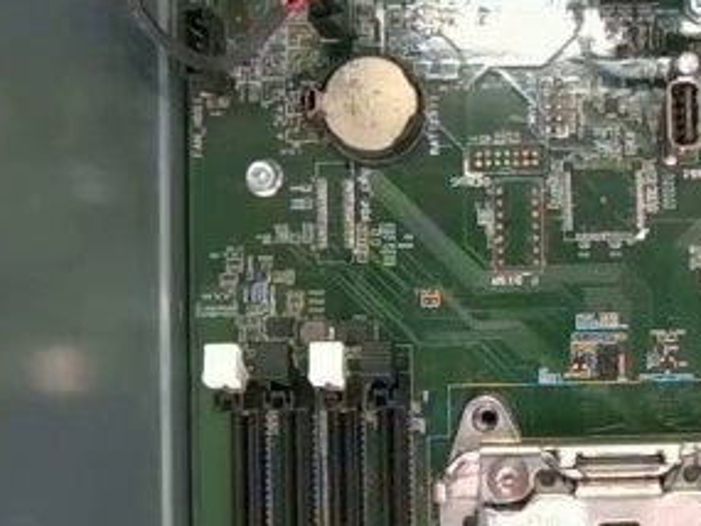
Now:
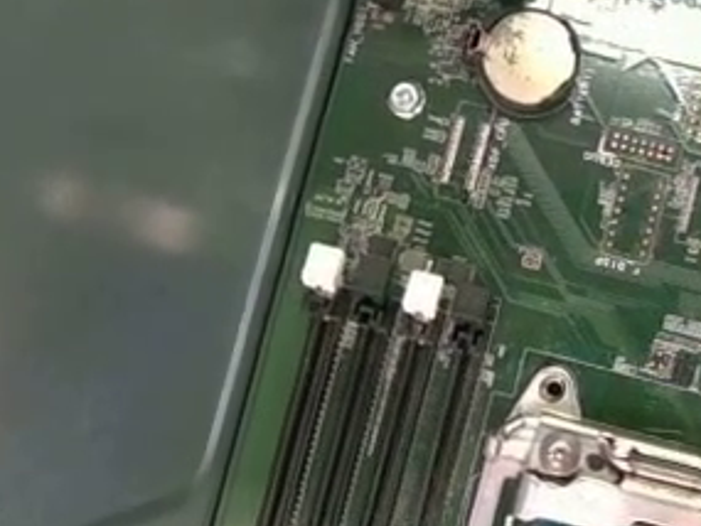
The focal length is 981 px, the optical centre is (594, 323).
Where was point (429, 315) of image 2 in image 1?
[339, 383]
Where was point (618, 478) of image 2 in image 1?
[572, 487]
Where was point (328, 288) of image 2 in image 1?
[234, 384]
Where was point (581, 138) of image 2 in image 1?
[445, 167]
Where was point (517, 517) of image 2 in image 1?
out of view
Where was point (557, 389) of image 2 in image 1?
[490, 417]
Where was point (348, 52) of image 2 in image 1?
[194, 148]
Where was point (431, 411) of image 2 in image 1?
[374, 473]
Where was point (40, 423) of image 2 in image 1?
out of view
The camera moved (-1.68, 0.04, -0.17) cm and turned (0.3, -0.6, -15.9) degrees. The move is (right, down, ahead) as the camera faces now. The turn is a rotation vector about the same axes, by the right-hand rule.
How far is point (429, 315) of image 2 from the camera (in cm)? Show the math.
In image 1: (339, 383)
Lens distortion: small
Without the rotation = (339, 383) rotated by (-0.3, 0.6, 15.9) degrees = (342, 317)
Parallax in x = 342 - 429 = -87 px
Pixels from centre = 342 - 594 = -252 px
Depth = (focal length * move right - pixels from centre * move ahead) / parallax = (981 * (-1.68) - (-252) * (-0.17)) / (-87) = (-1648.08 - 42.84) / (-87) = -1690.92 / (-87) = 19.4 cm
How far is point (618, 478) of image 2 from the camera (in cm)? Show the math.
In image 1: (572, 487)
Lens distortion: small
Without the rotation = (572, 487) rotated by (-0.3, 0.6, 15.9) degrees = (537, 481)
Parallax in x = 537 - 618 = -81 px
Pixels from centre = 537 - 594 = -57 px
Depth = (focal length * move right - pixels from centre * move ahead) / parallax = (981 * (-1.68) - (-57) * (-0.17)) / (-81) = (-1648.08 - 9.69) / (-81) = -1657.77 / (-81) = 20.5 cm
